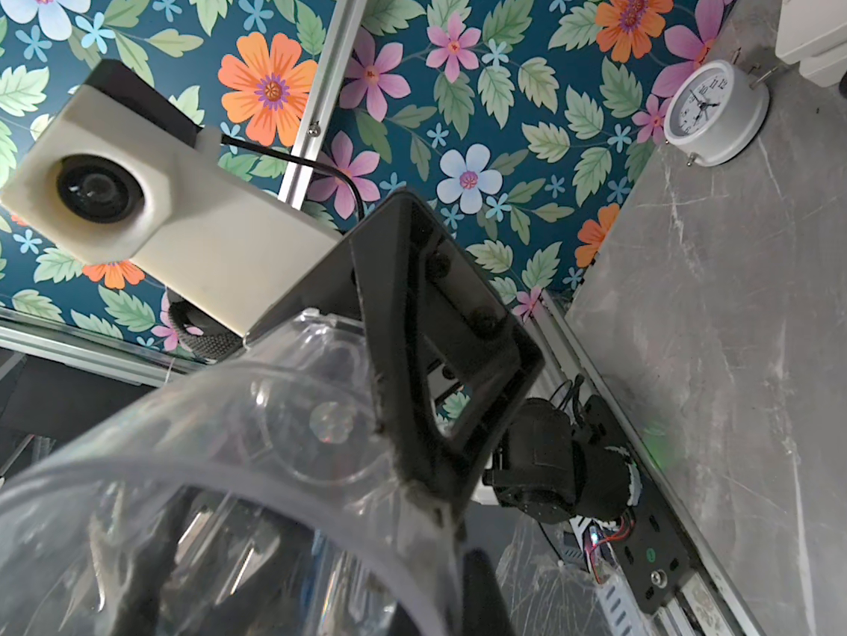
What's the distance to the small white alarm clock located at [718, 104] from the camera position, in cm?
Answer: Close to 47.2 centimeters.
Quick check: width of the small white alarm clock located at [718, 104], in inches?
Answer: The small white alarm clock located at [718, 104]: about 3.5 inches.
